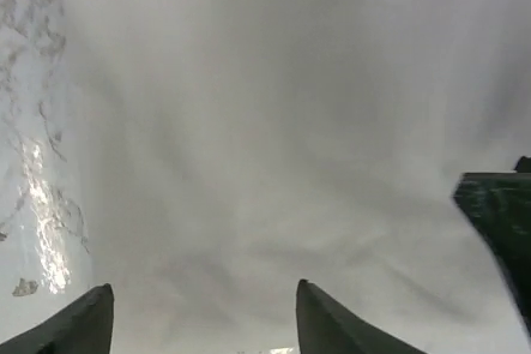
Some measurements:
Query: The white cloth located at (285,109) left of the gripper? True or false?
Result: False
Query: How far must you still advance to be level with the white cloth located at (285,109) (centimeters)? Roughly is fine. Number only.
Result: 8
